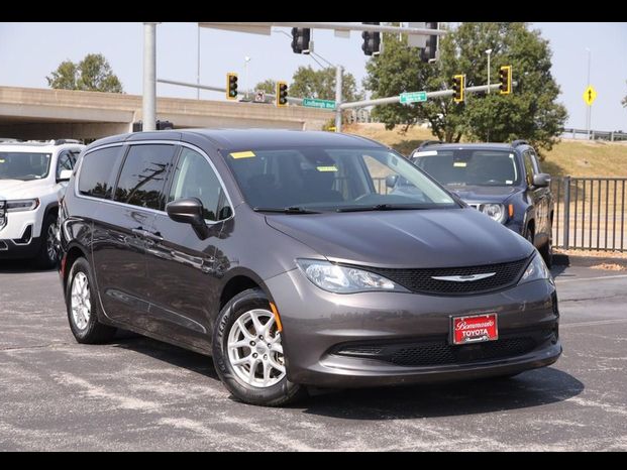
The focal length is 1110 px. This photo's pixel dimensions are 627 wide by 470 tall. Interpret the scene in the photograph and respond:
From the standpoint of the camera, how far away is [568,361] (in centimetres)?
843

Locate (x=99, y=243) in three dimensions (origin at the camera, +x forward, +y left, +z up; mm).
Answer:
(8909, 1721, -69)

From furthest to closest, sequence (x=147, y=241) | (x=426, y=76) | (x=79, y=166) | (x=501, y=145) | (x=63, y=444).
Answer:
(x=426, y=76) → (x=501, y=145) → (x=79, y=166) → (x=147, y=241) → (x=63, y=444)

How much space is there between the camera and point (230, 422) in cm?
640

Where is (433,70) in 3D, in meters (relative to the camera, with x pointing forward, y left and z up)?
(68.76, -7.46, 10.25)

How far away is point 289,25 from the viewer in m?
28.7

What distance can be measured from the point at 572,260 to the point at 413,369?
11.8 metres

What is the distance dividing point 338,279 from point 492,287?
930 millimetres

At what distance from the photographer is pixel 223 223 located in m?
7.29

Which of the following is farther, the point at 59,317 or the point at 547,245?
the point at 547,245

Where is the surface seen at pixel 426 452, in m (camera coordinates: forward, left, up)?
(5.63, -0.57, -1.11)

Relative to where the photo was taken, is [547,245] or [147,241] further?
[547,245]

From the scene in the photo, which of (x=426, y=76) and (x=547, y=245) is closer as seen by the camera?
(x=547, y=245)

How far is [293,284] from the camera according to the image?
647 centimetres

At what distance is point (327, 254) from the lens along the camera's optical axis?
6468mm

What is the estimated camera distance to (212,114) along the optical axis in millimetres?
68585

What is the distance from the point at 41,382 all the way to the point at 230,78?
36.3m

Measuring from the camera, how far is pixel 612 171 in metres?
73.1

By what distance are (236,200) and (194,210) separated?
0.94ft

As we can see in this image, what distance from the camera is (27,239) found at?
16256mm

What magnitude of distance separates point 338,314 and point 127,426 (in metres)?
1.36

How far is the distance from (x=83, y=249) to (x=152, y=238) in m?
1.45

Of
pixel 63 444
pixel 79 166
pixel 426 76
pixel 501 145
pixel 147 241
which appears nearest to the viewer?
pixel 63 444
